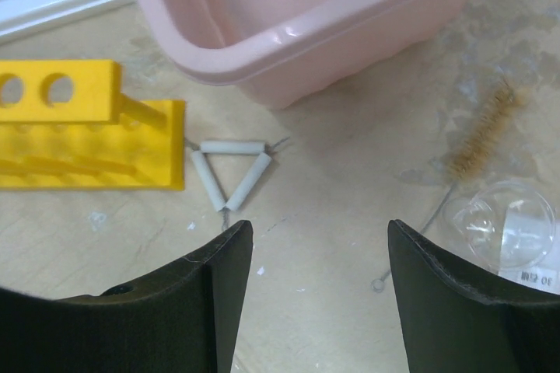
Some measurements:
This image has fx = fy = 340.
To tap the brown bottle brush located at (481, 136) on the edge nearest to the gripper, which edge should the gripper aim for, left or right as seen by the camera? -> left
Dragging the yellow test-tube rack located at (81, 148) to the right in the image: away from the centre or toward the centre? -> toward the centre
